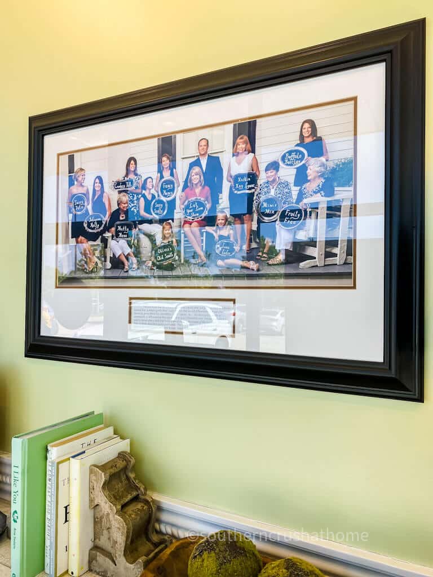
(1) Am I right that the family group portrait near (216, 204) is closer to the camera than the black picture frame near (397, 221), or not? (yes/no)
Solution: No
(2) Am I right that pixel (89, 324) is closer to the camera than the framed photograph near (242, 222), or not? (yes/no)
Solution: No
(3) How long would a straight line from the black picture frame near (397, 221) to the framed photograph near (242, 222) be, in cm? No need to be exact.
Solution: 26 cm
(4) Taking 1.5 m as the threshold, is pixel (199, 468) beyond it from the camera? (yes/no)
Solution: No
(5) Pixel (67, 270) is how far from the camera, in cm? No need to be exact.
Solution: 113 cm
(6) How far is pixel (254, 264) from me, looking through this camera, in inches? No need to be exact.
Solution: 37 in
